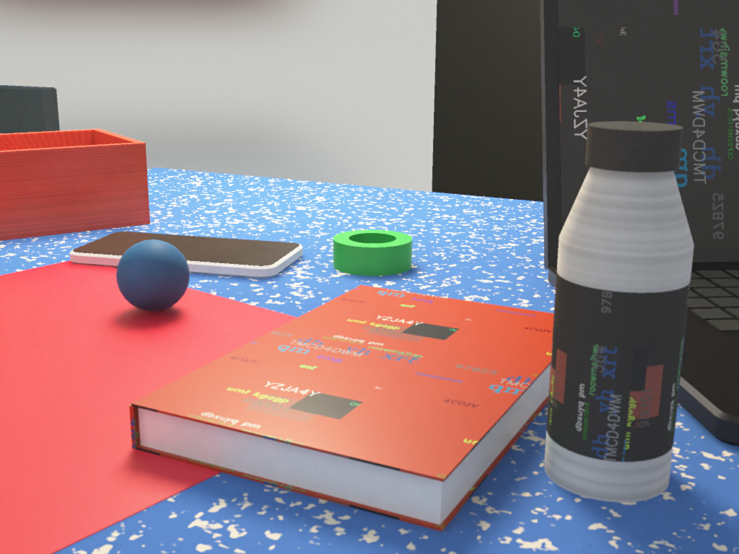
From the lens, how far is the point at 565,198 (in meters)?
0.57

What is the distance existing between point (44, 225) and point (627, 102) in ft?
1.41

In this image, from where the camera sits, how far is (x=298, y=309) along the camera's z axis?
0.52m

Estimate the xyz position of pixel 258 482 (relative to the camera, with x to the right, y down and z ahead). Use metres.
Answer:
(-0.039, 0.072, 0.320)

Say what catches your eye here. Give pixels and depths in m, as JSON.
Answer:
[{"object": "ball", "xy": [152, 275], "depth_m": 0.488}, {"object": "bottle", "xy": [620, 317], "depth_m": 0.292}]

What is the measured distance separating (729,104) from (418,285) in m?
0.23

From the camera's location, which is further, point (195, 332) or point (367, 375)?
point (195, 332)

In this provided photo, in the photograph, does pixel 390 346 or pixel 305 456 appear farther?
pixel 390 346

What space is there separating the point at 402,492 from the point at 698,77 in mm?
400

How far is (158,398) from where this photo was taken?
0.34 metres

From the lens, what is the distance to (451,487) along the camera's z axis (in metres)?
0.30

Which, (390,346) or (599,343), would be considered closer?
(599,343)

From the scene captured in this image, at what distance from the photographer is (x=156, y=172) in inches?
39.34

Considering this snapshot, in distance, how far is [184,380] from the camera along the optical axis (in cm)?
36.1

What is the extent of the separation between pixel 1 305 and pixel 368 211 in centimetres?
35.3

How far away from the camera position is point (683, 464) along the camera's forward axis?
336mm

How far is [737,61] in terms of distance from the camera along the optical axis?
1.911 feet

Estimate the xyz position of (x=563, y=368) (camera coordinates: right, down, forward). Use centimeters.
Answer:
(6.6, 3.1, 30.9)
